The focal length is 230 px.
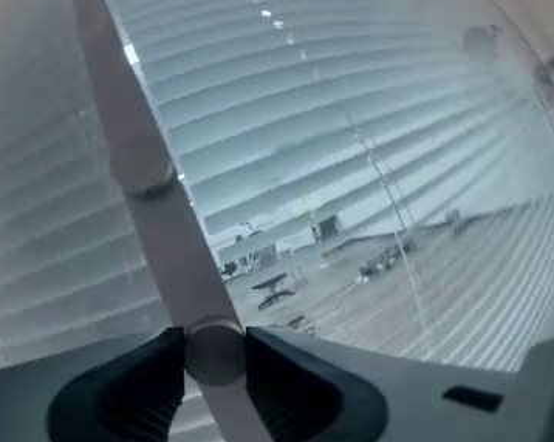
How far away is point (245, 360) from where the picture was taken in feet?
0.319

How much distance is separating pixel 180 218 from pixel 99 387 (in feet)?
0.253

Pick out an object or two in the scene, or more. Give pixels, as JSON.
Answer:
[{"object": "tilt wand", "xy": [119, 79]}]

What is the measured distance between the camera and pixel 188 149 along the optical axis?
158mm

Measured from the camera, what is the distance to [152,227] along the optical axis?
0.325ft

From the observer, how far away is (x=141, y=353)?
62 mm

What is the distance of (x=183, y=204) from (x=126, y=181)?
3.0cm

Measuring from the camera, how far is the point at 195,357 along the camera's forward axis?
9.1 centimetres

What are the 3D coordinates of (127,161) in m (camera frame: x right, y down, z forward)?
(-0.069, -0.029, 0.092)

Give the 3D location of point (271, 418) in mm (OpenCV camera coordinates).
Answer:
(2, 80, 81)

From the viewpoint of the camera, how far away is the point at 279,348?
2.99 inches

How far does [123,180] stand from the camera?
9.2 cm

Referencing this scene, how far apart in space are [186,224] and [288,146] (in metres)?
0.114

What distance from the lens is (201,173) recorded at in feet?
0.523
